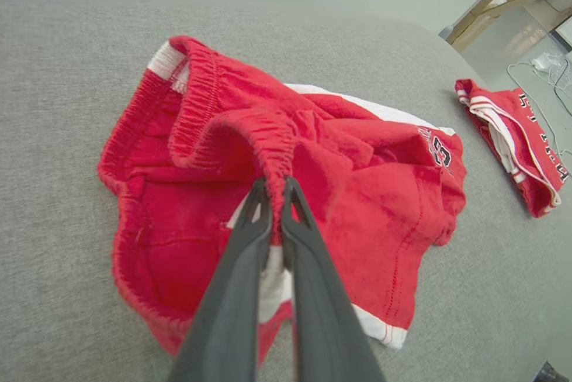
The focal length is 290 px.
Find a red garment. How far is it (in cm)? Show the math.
Location: (499, 110)
Endpoints: (488, 90), (559, 204)
Size in pixels = √((559 − 488)² + (204 − 90)²) = 134 px
True size ≈ 15.9 cm
Depth = focal length × true size ÷ size in pixels = 290 × 15.9 ÷ 134 = 34.4 cm
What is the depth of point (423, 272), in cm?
21.9
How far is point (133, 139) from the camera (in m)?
0.169
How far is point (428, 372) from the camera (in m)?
0.188
